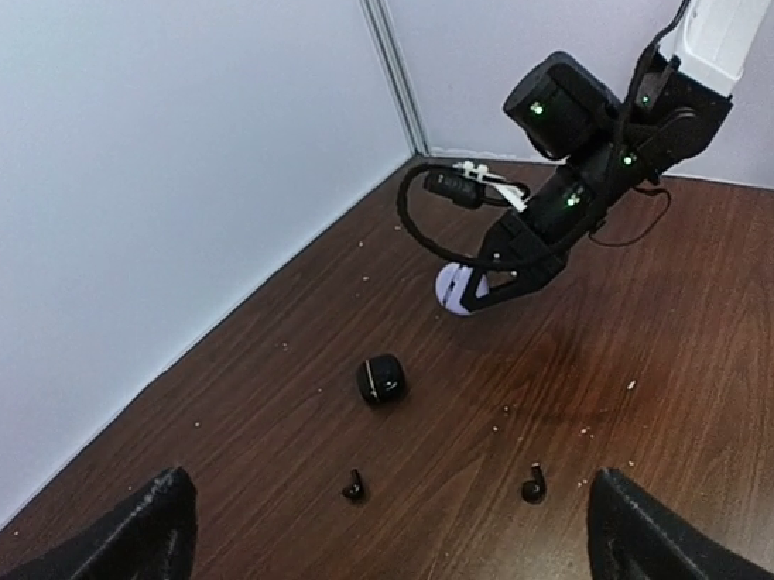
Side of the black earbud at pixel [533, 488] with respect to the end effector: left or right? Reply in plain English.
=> Relative to my fingers, the black earbud at pixel [533, 488] is on my right.
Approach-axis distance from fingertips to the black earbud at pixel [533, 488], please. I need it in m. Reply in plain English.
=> To be level with the black earbud at pixel [533, 488], the gripper must still advance 0.154 m.
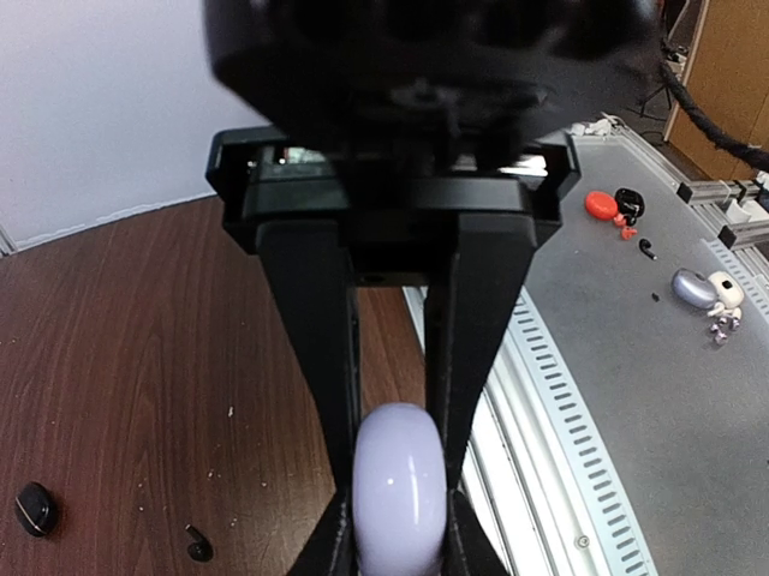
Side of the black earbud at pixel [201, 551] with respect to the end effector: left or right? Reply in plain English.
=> Relative to my fingers, the black earbud at pixel [201, 551] is on my left.
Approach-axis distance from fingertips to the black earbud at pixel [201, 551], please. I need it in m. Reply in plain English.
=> To be level with the black earbud at pixel [201, 551], the gripper must still advance 0.080 m.
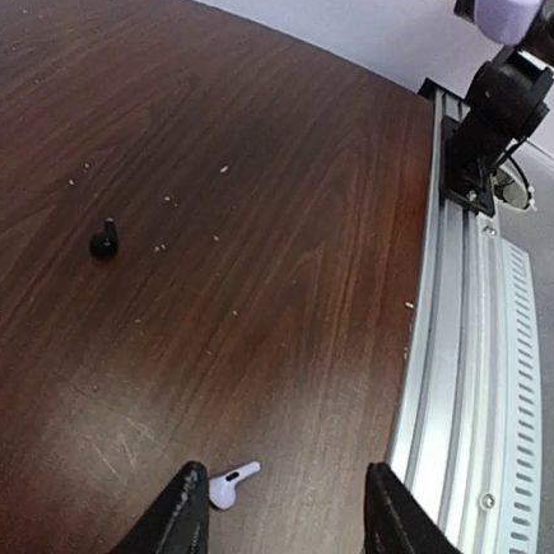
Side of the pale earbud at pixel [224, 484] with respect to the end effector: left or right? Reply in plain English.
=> Relative to my fingers, the pale earbud at pixel [224, 484] is on my left.
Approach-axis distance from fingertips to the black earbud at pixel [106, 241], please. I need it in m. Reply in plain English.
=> To be level with the black earbud at pixel [106, 241], the gripper must still advance 0.175 m.
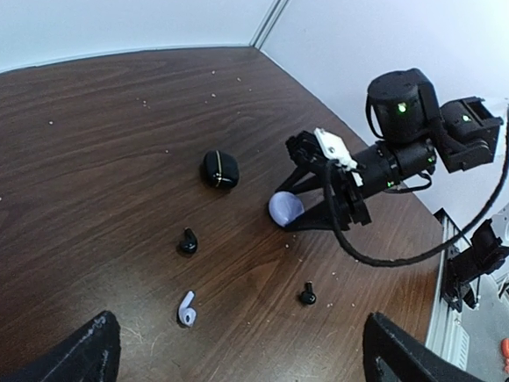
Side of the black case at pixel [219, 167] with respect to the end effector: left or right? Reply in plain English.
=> Relative to my fingers, the black case is on my left.
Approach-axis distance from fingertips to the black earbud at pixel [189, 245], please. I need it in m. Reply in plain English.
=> To be level with the black earbud at pixel [189, 245], the gripper must still advance 0.170 m.
